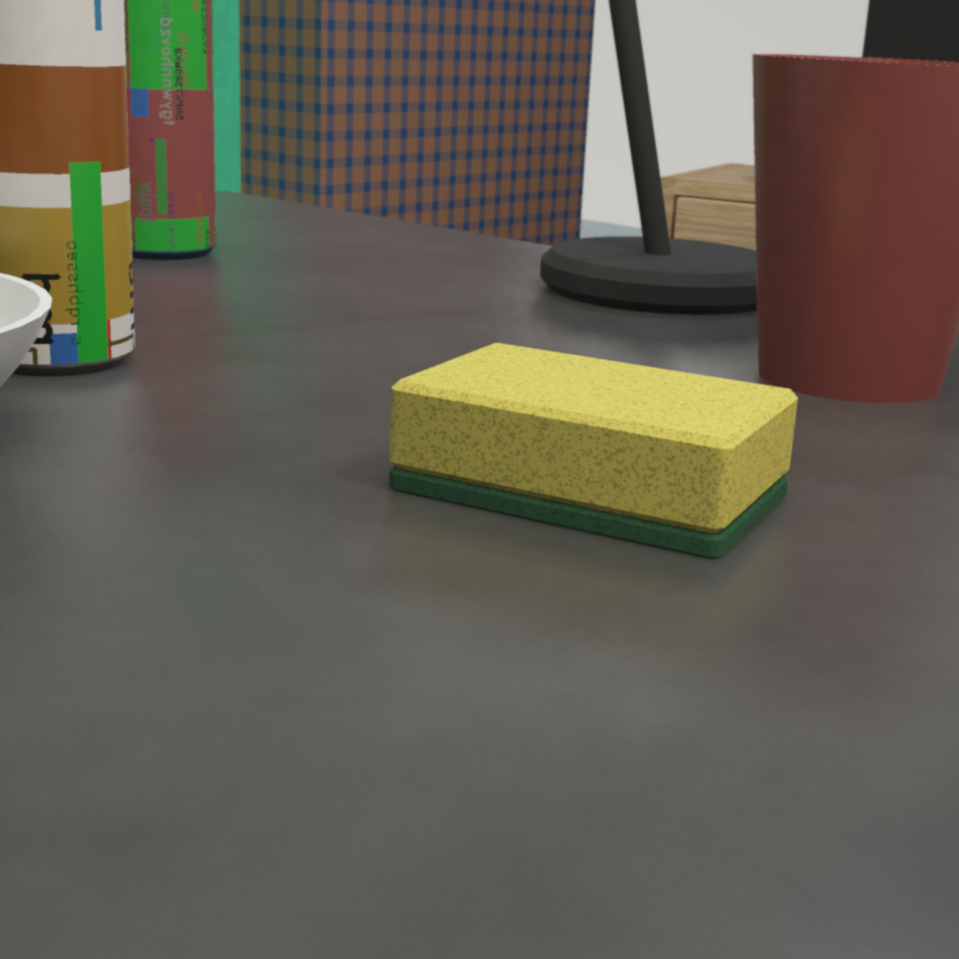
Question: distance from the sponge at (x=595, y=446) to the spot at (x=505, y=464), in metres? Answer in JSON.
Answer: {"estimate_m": 0.025}

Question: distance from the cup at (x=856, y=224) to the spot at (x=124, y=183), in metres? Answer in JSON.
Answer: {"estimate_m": 0.239}

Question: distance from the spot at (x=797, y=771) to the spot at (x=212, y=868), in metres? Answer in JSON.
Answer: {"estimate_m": 0.098}

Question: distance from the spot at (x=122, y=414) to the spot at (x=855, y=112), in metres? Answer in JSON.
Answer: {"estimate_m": 0.245}

